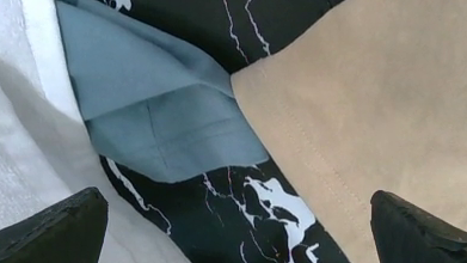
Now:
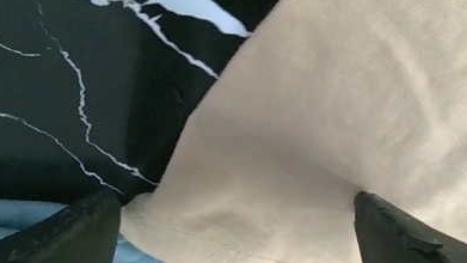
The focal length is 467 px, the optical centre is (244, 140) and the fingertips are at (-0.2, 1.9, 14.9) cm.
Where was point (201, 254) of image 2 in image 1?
[282, 130]
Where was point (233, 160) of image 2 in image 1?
[342, 60]
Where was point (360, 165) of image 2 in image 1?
[438, 103]
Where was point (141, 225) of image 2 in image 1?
[253, 79]
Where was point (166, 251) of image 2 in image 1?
[258, 114]
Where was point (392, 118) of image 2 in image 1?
out of view
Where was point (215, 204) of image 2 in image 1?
[313, 93]
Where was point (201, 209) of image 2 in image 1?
[301, 90]
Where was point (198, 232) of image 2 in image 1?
[291, 107]
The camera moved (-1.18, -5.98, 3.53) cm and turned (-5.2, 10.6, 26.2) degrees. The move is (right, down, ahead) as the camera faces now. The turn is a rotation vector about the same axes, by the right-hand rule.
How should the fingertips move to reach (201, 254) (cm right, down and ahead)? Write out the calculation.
Match in image 1: (282, 130)
Lens distortion: small
Without the rotation = (282, 130) rotated by (5.2, -10.6, -26.2) degrees = (180, 92)
Shift in y = 92 - 254 = -162 px
Pixels from centre = 92 - 140 = -48 px
Depth = (focal length * move down - pixels from centre * move ahead) / shift = (467 * (-5.98) - (-48) * 3.53) / (-162) = (-2792.66 - (-169.44)) / (-162) = -2623.22 / (-162) = 16.2 cm
Right of the camera = (x - centre x) * depth / focal length = (201 - 244) * 16.2 / 467 = -1.5 cm
Down from the camera = (y - centre y) * depth / focal length = (254 - 140) * 16.2 / 467 = 4.0 cm
Offset = (right, down, depth) - fingertips = (-1.5, 4.0, 16.2) - (-0.2, 1.9, 14.9) = (-1.3, 2.1, 1.3) cm
Between the fingers? no
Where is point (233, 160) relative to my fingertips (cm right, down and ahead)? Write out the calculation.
Match in image 1: (342, 60)
Lens distortion: small
Without the rotation = (342, 60) rotated by (5.2, -10.6, -26.2) degrees = (203, 2)
Shift in y = 2 - 160 = -158 px
Pixels from centre = 2 - 140 = -138 px
Depth = (focal length * move down - pixels from centre * move ahead) / shift = (467 * (-5.98) - (-138) * 3.53) / (-158) = (-2792.66 - (-487.14)) / (-158) = -2305.52 / (-158) = 14.6 cm
Right of the camera = (x - centre x) * depth / focal length = (233 - 244) * 14.6 / 467 = -0.3 cm
Down from the camera = (y - centre y) * depth / focal length = (160 - 140) * 14.6 / 467 = 0.6 cm
Offset = (right, down, depth) - fingertips = (-0.3, 0.6, 14.6) - (-0.2, 1.9, 14.9) = (-0.1, -1.3, -0.3) cm
Between the fingers? maybe
